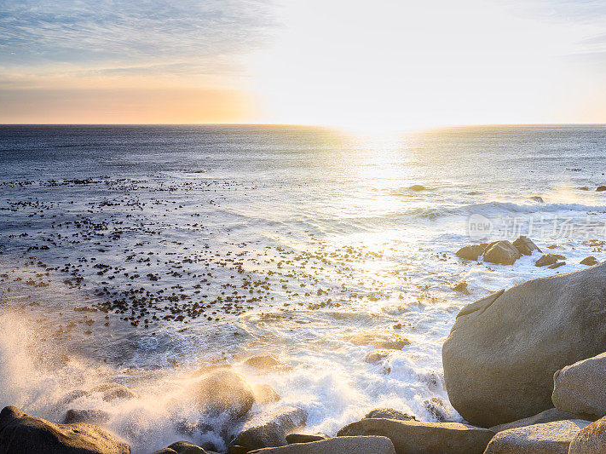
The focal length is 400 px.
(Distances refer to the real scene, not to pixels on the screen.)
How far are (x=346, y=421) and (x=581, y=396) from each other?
564 cm

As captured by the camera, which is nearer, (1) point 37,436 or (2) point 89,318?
(1) point 37,436

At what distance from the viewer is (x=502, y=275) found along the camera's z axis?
68.4 ft

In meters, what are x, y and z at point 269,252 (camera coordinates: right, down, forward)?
(-2.12, 1.64, 26.08)

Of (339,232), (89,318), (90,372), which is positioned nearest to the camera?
(90,372)

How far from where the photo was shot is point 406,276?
21313mm

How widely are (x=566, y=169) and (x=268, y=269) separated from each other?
6718cm

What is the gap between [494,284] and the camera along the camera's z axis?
64.2ft

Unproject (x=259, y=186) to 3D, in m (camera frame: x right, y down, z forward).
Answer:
(-5.87, -5.55, 55.13)

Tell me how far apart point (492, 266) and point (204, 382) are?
1737cm

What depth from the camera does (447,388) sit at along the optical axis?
10.7 meters

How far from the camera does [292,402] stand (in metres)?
11.3

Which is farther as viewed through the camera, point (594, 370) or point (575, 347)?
point (575, 347)

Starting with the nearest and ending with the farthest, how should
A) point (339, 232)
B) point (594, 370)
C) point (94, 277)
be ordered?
point (594, 370), point (94, 277), point (339, 232)

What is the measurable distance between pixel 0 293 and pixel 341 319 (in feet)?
53.8

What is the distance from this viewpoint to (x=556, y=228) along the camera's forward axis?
30.1m

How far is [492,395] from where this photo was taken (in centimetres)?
949

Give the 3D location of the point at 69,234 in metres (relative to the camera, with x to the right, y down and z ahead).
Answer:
(-17.09, 0.56, 30.24)

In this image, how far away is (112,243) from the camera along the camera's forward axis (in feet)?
92.3

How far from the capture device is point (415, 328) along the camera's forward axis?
15729mm

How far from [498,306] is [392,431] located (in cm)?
475

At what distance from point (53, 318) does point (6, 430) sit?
10.5 meters

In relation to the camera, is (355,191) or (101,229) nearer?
(101,229)
